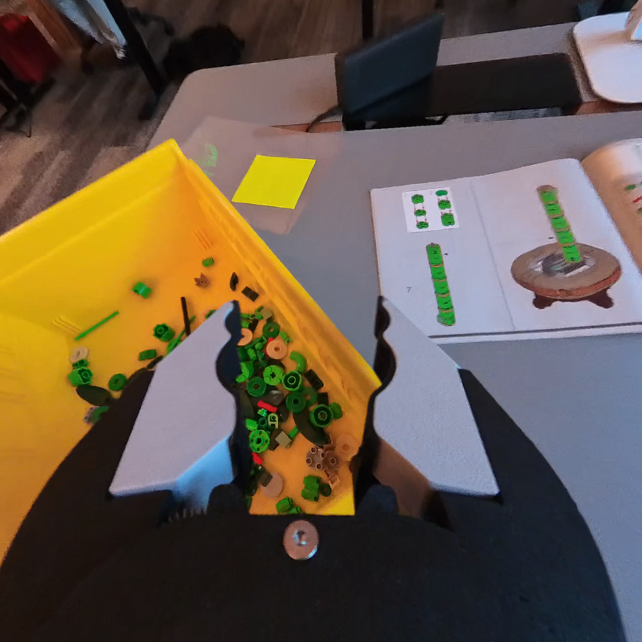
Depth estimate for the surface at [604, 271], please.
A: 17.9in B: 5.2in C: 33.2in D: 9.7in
D
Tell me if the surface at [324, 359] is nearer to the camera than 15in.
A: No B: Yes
B
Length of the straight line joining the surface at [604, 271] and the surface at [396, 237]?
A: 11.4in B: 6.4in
B
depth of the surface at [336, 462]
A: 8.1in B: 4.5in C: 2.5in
A
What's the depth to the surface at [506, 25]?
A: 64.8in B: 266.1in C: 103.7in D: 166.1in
A
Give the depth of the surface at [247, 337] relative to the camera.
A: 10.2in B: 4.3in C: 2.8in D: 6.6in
A
